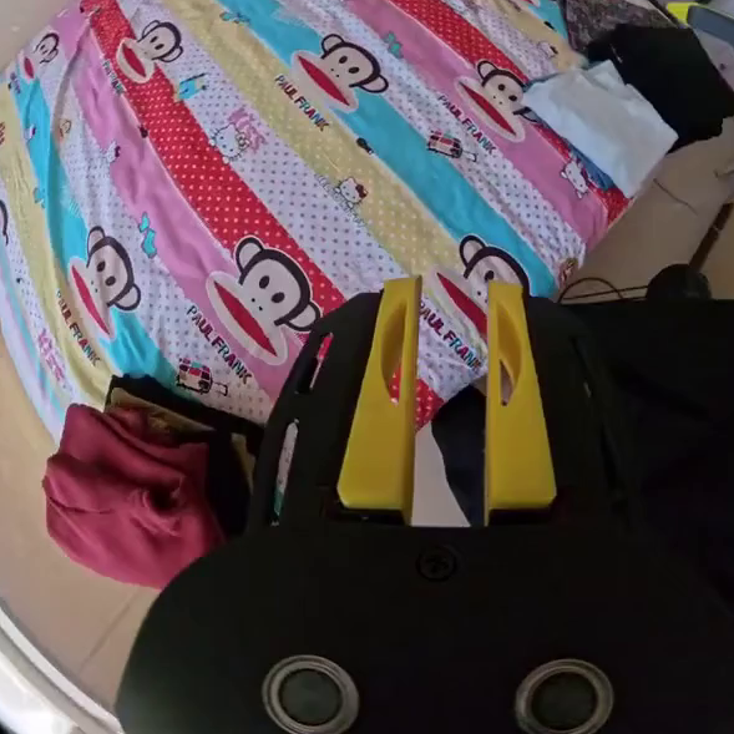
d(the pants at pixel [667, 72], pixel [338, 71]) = 78.5 cm
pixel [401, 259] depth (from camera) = 56.7 cm
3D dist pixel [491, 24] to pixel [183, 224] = 79.6 cm
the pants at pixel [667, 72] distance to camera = 40.0 cm
